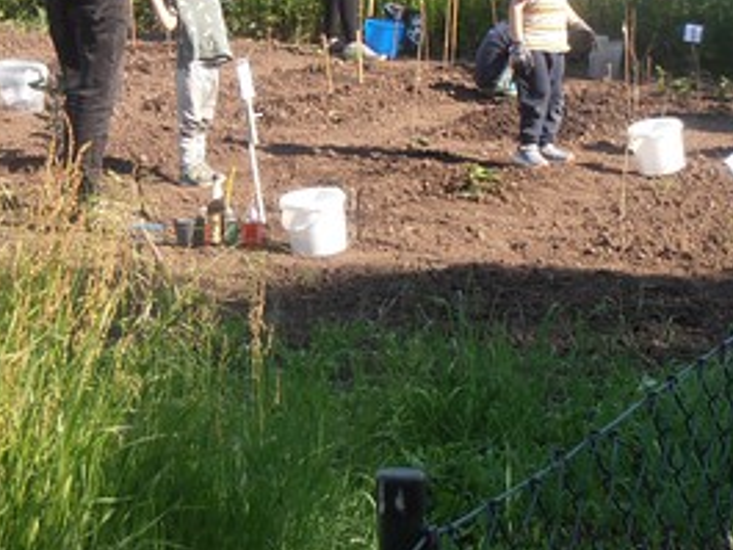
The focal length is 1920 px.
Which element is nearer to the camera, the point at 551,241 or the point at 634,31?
the point at 551,241

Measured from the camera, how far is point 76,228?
178 inches

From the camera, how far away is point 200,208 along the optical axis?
7.80 m

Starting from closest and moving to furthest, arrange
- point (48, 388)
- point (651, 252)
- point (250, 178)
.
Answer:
point (48, 388) < point (651, 252) < point (250, 178)

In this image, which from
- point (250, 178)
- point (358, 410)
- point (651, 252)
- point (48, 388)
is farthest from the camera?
point (250, 178)

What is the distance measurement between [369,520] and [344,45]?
8667mm

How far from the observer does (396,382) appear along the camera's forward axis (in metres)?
5.15

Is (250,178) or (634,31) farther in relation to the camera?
(634,31)

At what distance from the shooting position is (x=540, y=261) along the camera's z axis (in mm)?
7155

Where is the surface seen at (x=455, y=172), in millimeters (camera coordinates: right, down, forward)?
(407, -471, 8810)

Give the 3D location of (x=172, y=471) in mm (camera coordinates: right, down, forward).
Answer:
(-387, 391, 3851)

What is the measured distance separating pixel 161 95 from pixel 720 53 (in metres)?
3.85

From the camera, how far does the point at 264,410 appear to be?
439 cm

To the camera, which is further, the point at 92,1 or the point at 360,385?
the point at 92,1

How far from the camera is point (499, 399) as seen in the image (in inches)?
197

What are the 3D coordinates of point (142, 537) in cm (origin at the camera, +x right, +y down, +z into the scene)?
(-42, 49, 365)

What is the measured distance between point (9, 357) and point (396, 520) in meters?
1.75

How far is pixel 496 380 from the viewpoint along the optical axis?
16.7 ft

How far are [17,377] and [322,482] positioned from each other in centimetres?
74

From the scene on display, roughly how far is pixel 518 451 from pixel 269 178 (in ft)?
13.9

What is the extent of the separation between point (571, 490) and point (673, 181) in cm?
454

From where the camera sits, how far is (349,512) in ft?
13.7

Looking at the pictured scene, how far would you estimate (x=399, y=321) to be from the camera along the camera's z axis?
19.9 feet
